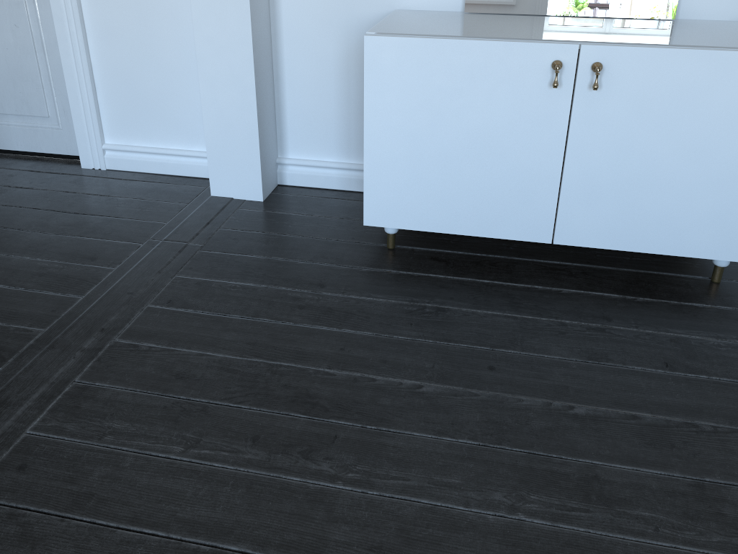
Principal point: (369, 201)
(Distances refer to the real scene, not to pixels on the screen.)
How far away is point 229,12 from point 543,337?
1.52 m

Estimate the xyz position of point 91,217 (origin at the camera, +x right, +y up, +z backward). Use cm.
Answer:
(-105, -6, -240)

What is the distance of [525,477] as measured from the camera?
51.1 inches

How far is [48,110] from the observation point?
288cm

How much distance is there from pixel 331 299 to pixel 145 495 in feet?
2.56

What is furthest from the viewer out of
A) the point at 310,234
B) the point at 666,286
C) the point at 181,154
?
the point at 181,154

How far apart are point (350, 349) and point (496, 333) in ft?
1.33

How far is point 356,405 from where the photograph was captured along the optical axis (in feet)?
4.87

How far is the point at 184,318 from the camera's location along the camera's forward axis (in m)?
1.80

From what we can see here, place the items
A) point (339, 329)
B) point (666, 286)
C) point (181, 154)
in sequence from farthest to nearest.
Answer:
point (181, 154)
point (666, 286)
point (339, 329)

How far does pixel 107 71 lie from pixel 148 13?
328mm

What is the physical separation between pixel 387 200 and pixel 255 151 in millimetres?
685

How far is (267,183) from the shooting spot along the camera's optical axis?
8.43 ft

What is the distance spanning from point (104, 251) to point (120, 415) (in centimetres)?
84

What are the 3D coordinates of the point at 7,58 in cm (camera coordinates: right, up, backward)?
(-160, 63, -281)

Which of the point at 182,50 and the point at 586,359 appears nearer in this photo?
the point at 586,359

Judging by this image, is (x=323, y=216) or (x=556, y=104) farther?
(x=323, y=216)

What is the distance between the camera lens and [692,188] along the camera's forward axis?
1.81m

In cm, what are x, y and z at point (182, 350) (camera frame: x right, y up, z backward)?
(-49, -39, -167)

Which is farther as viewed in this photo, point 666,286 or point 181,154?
point 181,154

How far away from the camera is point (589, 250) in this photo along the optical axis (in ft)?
7.16

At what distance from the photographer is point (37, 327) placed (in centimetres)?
176

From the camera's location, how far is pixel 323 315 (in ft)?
5.97
